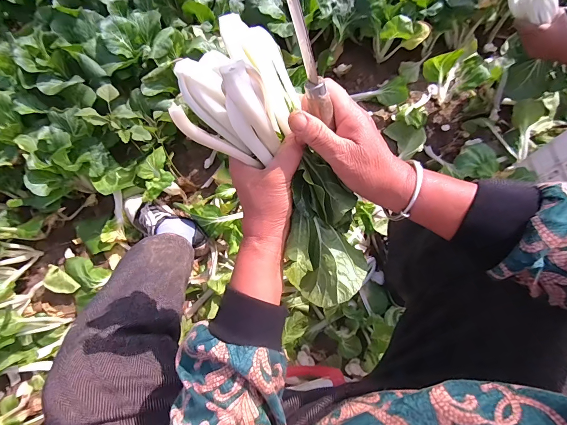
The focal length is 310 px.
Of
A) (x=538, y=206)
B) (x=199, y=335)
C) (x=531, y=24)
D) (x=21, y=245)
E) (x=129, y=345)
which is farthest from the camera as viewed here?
(x=21, y=245)

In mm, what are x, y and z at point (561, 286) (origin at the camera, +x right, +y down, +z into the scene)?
(220, 58, 249)

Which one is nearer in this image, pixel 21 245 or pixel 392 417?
pixel 392 417

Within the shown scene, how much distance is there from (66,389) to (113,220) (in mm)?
486

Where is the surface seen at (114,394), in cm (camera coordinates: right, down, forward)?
(-21.2, 22.8, 38.7)

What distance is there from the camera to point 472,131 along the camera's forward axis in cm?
84.1

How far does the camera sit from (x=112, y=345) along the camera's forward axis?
1.408 ft

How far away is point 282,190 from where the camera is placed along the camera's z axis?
0.291m

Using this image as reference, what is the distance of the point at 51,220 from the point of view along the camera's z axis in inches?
29.17

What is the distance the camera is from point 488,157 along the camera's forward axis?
661 millimetres

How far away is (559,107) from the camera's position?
852mm

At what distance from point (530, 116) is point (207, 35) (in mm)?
836

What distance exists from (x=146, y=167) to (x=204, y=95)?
53.3cm

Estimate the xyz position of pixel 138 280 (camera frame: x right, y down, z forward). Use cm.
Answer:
(-26.1, 12.1, 55.3)

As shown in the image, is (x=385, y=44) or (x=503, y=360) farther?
(x=385, y=44)

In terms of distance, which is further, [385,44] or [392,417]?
[385,44]

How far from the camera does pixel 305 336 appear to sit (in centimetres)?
70.6

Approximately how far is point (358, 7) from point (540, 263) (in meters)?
0.810

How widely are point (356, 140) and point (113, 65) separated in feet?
2.323

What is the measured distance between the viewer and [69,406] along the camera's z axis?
373 mm

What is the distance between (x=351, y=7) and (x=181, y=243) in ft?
2.440

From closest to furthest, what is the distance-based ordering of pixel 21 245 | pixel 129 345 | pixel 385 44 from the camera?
pixel 129 345 → pixel 21 245 → pixel 385 44

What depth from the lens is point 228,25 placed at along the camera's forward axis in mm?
261
